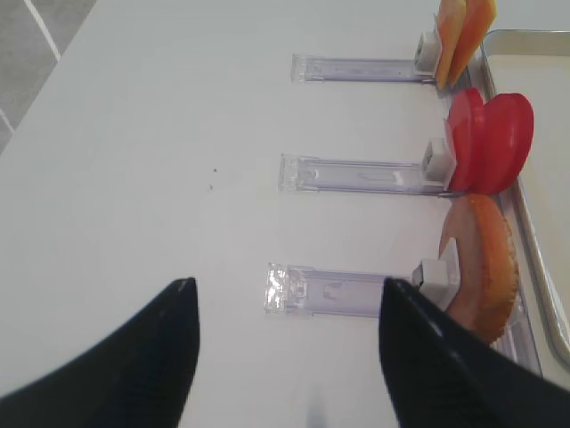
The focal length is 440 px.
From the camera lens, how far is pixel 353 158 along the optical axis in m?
0.413

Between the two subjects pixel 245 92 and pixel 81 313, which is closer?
pixel 81 313

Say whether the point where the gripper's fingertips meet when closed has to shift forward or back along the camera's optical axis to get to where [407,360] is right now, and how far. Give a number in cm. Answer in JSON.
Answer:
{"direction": "back", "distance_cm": 2.4}

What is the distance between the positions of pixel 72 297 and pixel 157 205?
0.099 meters

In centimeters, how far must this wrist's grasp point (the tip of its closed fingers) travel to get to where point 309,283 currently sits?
22.2

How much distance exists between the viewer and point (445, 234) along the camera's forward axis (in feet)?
1.019

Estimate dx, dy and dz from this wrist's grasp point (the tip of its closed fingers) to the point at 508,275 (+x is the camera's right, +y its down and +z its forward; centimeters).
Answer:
(11.8, 1.5, 11.4)

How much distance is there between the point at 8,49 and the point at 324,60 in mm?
404

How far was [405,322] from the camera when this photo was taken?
0.318 feet

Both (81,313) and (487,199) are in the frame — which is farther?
(81,313)

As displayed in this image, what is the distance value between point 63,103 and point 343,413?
0.421 m

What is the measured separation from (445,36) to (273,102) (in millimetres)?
182

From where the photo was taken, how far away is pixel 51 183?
16.28 inches

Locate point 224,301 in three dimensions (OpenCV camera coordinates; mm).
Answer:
(-46, 82, 332)

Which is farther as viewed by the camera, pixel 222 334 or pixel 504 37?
pixel 504 37

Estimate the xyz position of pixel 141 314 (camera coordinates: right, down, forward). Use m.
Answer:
(-0.031, 0.026, 0.095)

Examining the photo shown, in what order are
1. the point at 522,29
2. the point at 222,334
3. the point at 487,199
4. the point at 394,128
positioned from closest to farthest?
the point at 487,199, the point at 222,334, the point at 394,128, the point at 522,29

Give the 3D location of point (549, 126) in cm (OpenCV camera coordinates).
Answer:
(25.2, -6.5, 42.0)

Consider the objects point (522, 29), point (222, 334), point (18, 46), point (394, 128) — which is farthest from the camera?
point (18, 46)

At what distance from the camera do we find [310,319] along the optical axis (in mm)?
322

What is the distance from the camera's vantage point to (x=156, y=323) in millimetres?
91

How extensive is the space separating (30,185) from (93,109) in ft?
0.357

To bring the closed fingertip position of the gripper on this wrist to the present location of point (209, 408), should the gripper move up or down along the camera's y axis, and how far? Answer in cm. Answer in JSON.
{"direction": "down", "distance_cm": 11.3}

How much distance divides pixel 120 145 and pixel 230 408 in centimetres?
27.4

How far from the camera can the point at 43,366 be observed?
0.310 metres

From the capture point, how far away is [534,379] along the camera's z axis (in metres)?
0.071

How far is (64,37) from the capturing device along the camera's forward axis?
56.6 cm
